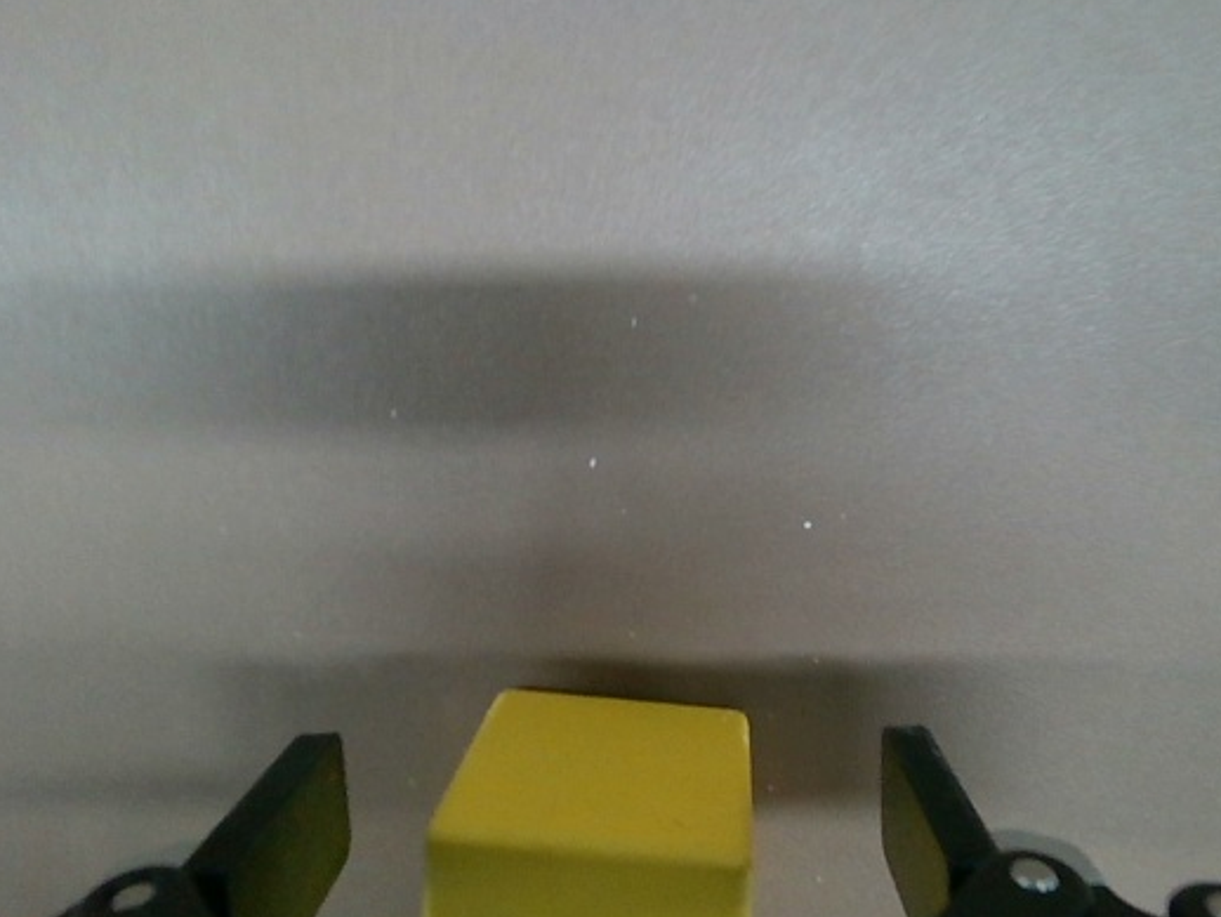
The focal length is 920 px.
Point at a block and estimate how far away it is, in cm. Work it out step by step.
Pixel: (592, 821)
Edges: (430, 835), (750, 835)
Span in pixels = 750 - 430 = 320 px
True span ~ 4.8 cm
Depth = focal length * true span / span in pixels = 920 * 4.8 / 320 = 13.8 cm
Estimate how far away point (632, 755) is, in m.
0.157
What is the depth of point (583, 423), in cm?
17.1
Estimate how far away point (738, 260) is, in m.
0.165
